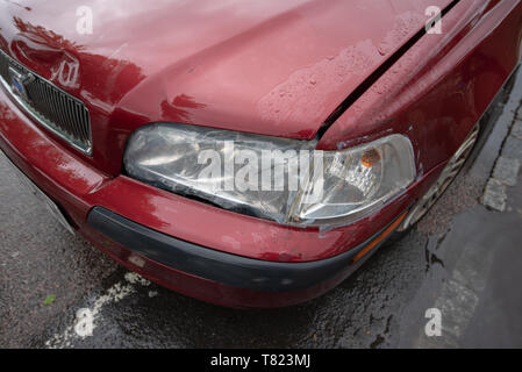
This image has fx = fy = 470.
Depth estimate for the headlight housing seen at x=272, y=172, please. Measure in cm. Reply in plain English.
From where the picture was taken, the headlight housing seen at x=272, y=172 is about 93.6 cm away.
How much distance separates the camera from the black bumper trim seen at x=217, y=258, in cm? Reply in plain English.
Measured from the camera, the black bumper trim seen at x=217, y=258 is 92.1 cm away.
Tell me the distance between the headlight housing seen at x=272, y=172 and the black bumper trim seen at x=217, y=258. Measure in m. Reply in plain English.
The straight-line distance between the headlight housing seen at x=272, y=172 and the black bumper trim seen at x=217, y=258 is 0.200 m.
